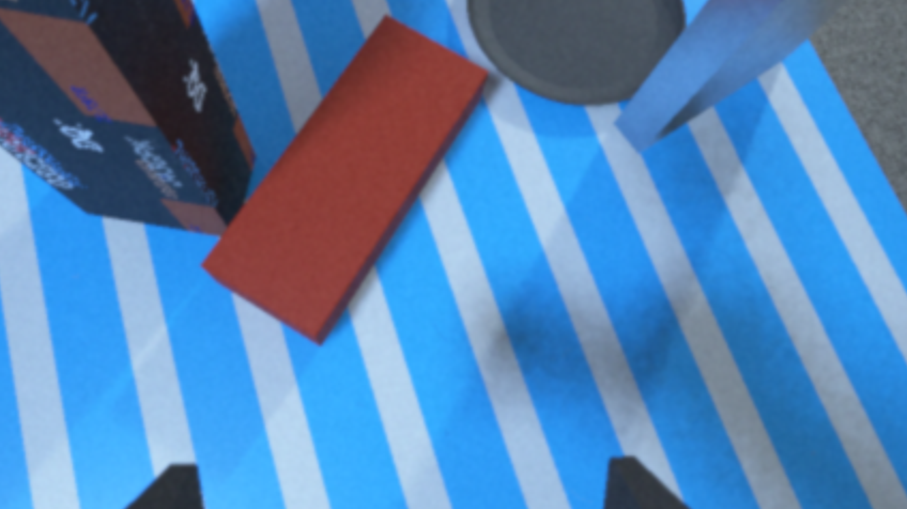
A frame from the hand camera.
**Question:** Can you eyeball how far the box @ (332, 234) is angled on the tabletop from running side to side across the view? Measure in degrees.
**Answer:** 60

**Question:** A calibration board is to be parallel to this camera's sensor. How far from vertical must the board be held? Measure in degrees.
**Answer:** 72

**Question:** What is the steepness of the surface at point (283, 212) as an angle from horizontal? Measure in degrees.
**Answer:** 0

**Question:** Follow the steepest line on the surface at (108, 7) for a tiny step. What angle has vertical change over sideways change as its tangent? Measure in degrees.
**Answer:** 90

